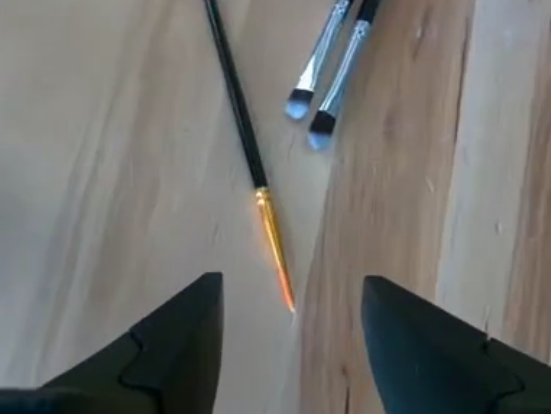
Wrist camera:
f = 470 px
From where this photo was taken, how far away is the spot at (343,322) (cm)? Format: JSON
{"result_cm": 16}
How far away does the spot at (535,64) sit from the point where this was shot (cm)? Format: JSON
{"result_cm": 19}
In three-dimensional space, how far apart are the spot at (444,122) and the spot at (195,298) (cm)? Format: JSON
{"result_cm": 13}
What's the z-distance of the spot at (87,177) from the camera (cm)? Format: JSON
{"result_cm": 16}
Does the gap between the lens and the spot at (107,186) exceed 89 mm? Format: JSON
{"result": true}
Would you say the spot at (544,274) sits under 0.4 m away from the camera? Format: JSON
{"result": true}
